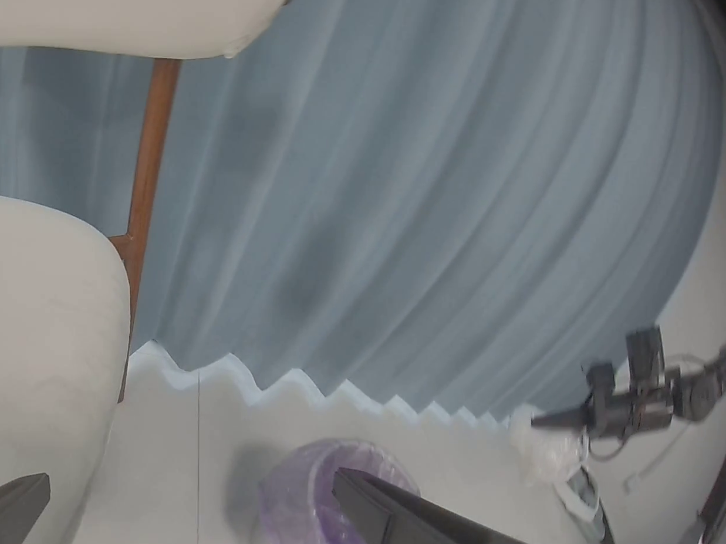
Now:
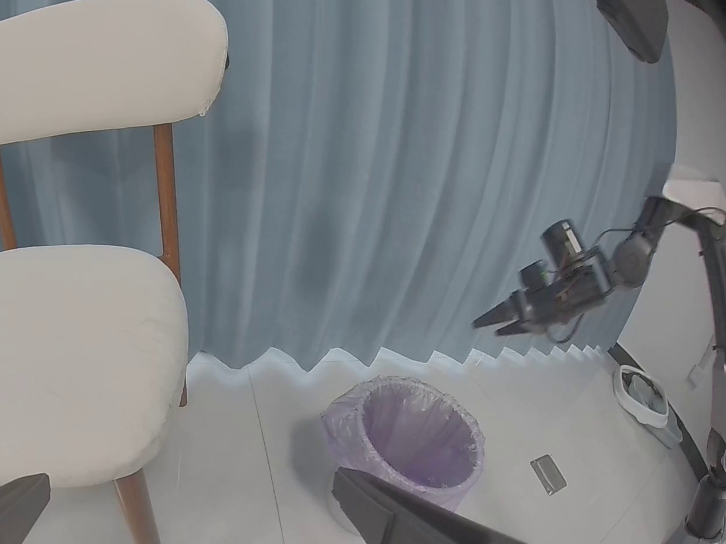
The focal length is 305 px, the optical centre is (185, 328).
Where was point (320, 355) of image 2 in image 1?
[280, 375]
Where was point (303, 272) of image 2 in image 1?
[287, 285]
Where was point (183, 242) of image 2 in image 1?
[156, 219]
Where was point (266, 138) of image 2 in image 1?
[294, 122]
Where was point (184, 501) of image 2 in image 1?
[98, 515]
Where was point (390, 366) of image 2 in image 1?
[348, 400]
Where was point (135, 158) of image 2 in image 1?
[126, 102]
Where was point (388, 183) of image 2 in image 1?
[410, 217]
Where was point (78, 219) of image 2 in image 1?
[35, 166]
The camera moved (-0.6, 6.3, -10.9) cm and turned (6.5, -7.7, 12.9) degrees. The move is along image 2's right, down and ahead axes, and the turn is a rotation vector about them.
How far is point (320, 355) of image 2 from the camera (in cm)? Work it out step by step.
Same point in image 1: (280, 375)
Lens distortion: small
With the camera's turn undone = (280, 375) rotated by (-6.5, 7.7, -12.9) degrees = (343, 385)
Disparity in y = 385 - 355 = 30 px
Pixels from centre = 385 - 328 = 57 px
Depth = (focal length * move down - pixels from centre * move ahead) / disparity = (305 * 6.3 - 57 * (-10.9)) / 30 = (1921.5 - (-621.3)) / 30 = 2542.8 / 30 = 84.8 cm
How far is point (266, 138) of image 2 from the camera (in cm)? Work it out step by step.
Same point in image 1: (294, 122)
Lens distortion: too large to triangulate
Depth ≈ 49.3 cm
